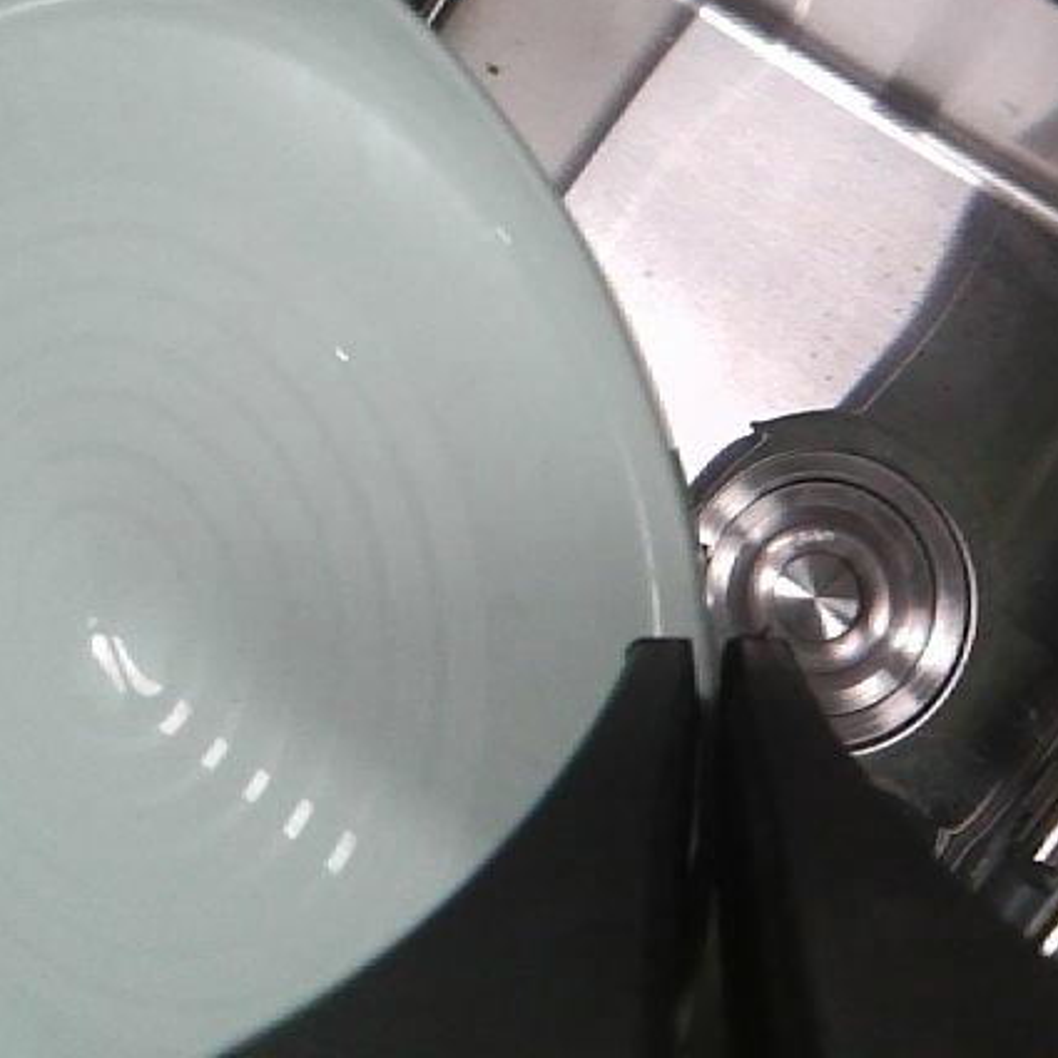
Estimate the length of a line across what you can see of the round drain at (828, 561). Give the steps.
Physical size ≈ 11.0 cm
Edges: (723, 470), (956, 672)
Apparent size = sqrt((956 - 723)^2 + (672 - 470)^2) = 308 px
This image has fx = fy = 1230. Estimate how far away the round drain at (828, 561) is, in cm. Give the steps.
Depth = focal length * physical size / apparent size = 1230 * 11.0 / 308 = 43.9 cm
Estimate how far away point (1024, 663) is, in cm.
41.9
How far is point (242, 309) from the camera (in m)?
0.144
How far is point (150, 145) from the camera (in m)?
0.146
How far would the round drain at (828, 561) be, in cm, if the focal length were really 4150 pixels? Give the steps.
Depth = focal length * physical size / apparent size = 4150 * 11.0 / 308 = 148.2 cm
